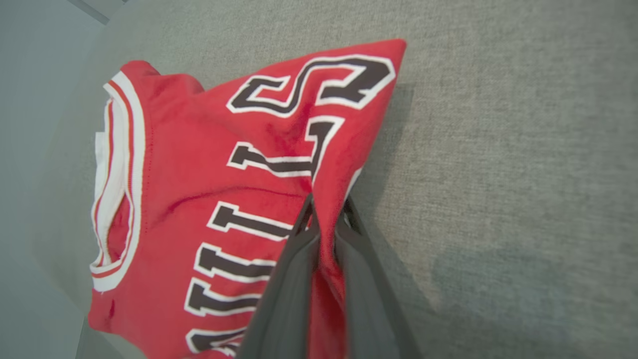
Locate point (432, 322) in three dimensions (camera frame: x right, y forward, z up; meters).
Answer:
(0.043, 0.092, -0.055)

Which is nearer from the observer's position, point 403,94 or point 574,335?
point 574,335

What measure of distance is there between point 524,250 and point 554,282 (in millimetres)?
13

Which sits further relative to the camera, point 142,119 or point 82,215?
point 82,215

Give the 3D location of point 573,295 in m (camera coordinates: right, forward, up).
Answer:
(0.083, 0.076, -0.038)

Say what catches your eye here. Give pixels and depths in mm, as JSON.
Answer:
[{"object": "garment", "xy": [199, 174], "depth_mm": 127}, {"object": "bench", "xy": [498, 150], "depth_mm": 94}]

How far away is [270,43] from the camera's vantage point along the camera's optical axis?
0.543ft

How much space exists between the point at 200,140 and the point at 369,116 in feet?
0.301

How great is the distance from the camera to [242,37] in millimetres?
182

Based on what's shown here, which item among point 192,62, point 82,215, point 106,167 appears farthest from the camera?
point 82,215

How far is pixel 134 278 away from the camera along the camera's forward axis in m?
0.146

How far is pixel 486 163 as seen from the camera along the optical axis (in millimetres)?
95

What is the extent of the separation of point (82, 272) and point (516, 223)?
13.26 inches

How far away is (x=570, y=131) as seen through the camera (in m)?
0.085

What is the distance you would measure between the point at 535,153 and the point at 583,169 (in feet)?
0.050

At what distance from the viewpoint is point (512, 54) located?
0.099 m

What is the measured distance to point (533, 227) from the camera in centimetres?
8.5

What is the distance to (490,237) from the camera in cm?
8.9
